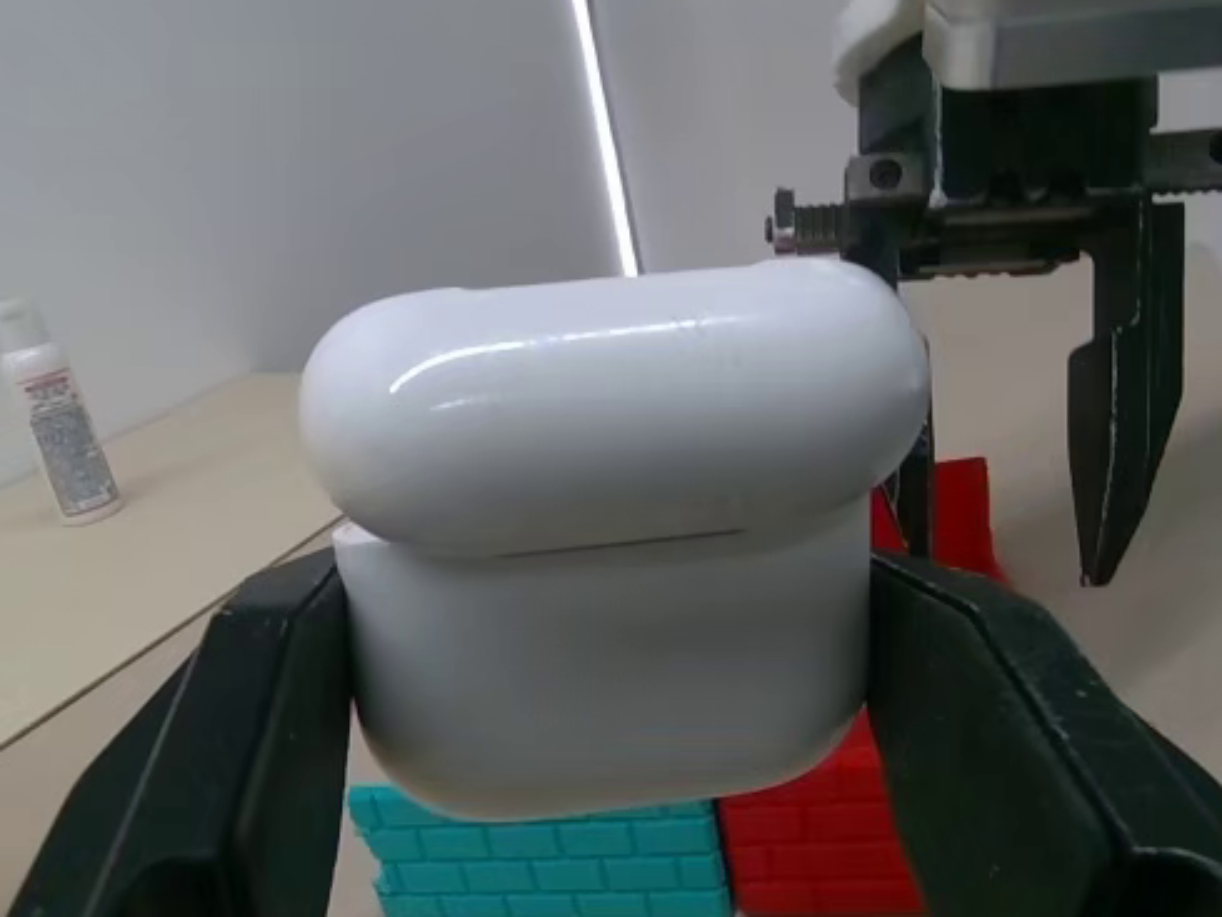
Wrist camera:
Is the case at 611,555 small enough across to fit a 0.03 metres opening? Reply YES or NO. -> NO
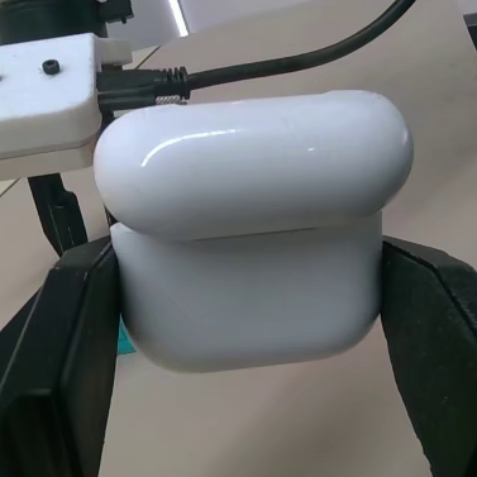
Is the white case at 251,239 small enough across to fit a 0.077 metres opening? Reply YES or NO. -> YES
